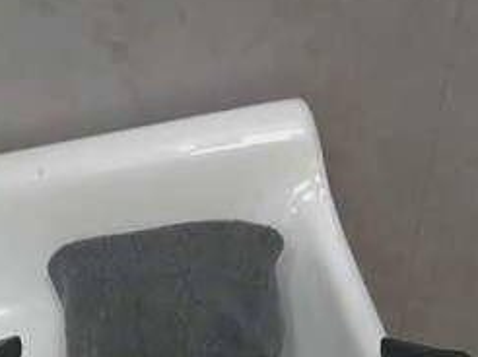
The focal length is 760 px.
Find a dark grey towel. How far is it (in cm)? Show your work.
Position in the image: (168, 307)
Opposite edges: (67, 320), (278, 320)
Size in pixels = 278 - 67 = 211 px
Real size: about 8.4 cm
Distance = focal length * real size / size in pixels = 760 * 8.4 / 211 = 30.3 cm
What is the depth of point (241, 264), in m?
0.308
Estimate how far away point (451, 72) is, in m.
0.361
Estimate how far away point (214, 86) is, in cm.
34.0
